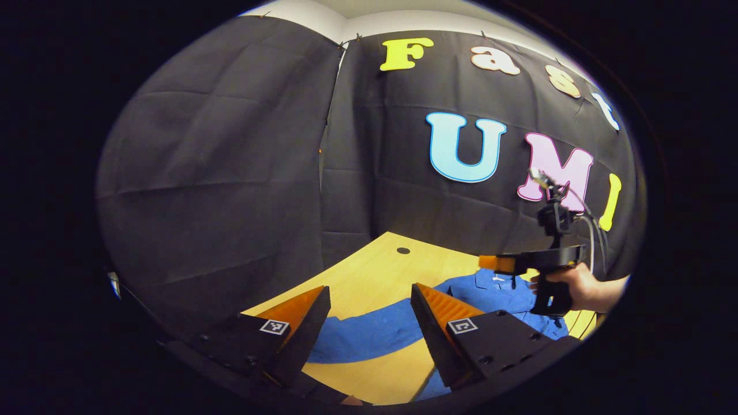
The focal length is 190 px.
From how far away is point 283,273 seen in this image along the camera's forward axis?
2.507ft

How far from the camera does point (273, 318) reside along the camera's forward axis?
0.265 feet

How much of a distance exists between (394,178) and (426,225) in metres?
0.278

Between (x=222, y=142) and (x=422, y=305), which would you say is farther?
(x=222, y=142)

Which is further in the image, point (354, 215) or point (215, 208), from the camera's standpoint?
point (354, 215)

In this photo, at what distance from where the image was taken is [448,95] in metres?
0.556

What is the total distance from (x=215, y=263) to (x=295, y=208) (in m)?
0.449

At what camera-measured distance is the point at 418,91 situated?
613 millimetres

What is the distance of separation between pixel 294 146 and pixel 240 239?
18.97 inches

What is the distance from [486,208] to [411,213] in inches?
13.08

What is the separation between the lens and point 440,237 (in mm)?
774

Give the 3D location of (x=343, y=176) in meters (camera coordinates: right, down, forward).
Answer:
(-0.123, -0.195, 0.869)

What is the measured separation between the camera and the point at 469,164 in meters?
0.617

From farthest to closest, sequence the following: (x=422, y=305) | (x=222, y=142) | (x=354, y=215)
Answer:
(x=354, y=215), (x=222, y=142), (x=422, y=305)

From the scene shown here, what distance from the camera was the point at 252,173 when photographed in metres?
0.577

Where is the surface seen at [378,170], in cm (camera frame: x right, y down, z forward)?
(4.3, -22.0, 84.6)

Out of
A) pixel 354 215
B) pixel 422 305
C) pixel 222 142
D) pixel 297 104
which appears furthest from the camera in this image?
pixel 354 215

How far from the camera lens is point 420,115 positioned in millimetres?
654

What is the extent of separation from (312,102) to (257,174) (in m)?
0.447

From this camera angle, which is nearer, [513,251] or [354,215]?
[513,251]

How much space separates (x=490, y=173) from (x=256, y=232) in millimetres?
953

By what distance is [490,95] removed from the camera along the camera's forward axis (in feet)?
1.513

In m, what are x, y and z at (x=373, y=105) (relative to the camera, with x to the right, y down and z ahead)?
(0.021, -0.577, 0.746)
